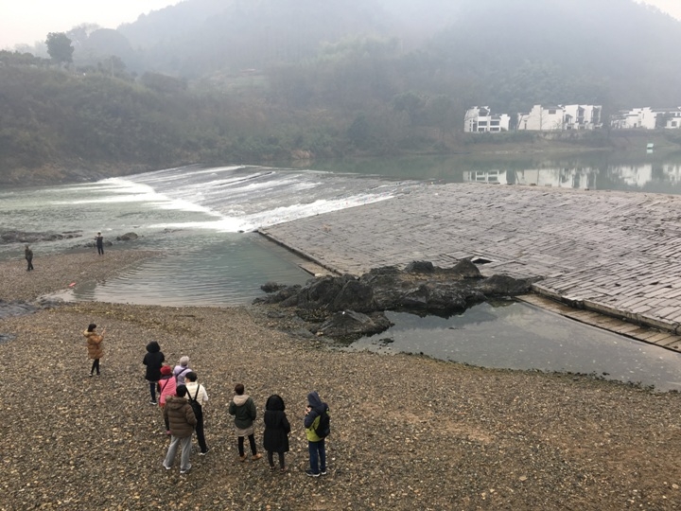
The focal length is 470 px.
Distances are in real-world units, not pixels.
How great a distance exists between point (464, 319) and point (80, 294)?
18072 mm

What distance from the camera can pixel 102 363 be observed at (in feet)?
43.1

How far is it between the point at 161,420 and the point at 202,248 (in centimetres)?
2308

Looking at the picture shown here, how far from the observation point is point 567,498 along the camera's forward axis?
7.71m

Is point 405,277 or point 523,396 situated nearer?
point 523,396

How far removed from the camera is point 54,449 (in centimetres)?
896

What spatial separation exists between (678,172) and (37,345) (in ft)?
258

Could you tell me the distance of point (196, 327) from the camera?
17047 millimetres

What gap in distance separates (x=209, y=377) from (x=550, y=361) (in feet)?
32.7

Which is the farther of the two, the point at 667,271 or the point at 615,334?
the point at 667,271

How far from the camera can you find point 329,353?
49.0 ft

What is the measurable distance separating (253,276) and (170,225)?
19.8m

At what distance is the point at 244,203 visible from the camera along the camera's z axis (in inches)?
1987

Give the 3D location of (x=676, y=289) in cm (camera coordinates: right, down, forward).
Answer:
(1253, 125, 1759)

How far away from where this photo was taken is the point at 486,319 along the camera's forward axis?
714 inches

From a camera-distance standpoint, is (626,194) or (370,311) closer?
(370,311)

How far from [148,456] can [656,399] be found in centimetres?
1157

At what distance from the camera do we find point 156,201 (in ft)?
194

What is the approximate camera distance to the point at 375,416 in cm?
1041

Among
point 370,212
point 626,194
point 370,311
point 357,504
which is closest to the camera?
point 357,504

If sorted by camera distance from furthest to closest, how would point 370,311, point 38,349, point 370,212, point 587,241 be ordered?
point 370,212 > point 587,241 > point 370,311 > point 38,349

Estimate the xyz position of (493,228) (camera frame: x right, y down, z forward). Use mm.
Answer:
(9447, -1667, 29203)

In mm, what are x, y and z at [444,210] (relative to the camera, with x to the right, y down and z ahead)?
(7691, -3336, 35062)
